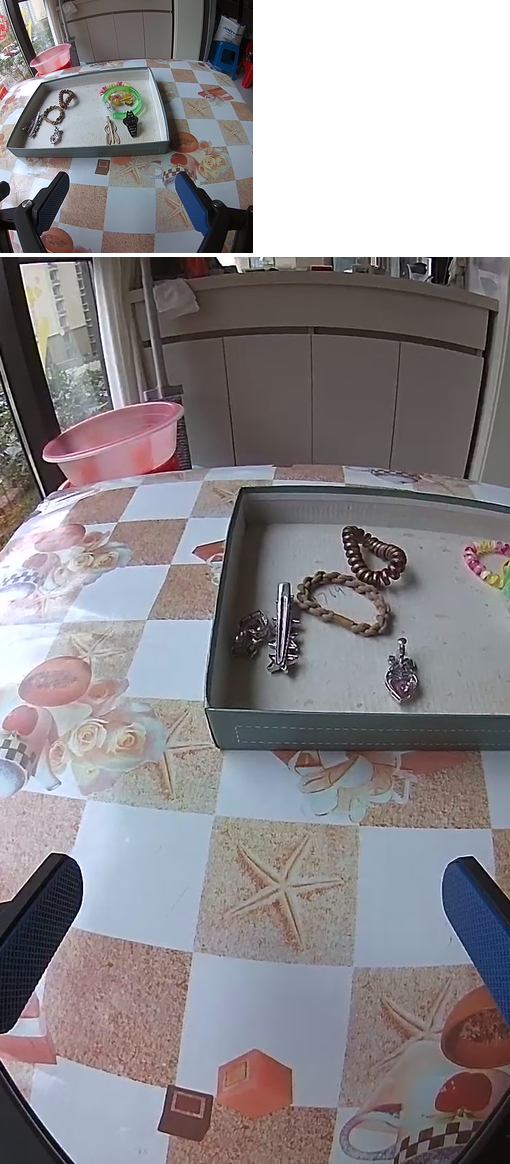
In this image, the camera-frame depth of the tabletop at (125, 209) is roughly 16.8 cm.
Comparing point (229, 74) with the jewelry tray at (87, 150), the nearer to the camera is the jewelry tray at (87, 150).
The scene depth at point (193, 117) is 26.0 cm.
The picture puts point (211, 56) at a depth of 128.6 cm.
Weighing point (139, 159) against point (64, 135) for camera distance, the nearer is point (139, 159).
